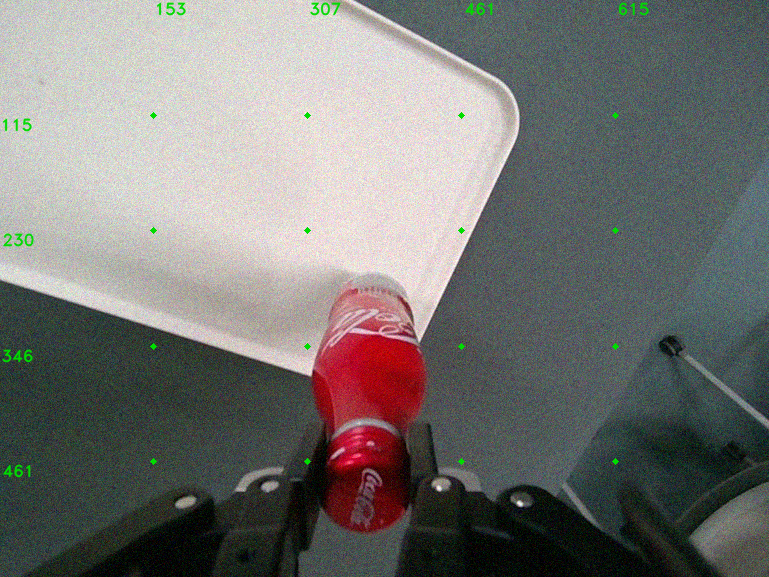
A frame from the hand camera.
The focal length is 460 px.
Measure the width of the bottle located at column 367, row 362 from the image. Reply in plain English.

It's about 0.039m across.

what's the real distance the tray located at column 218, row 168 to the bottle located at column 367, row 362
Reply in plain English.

About 0.214m.

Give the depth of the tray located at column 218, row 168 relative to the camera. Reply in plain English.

Somewhere near 0.314m.

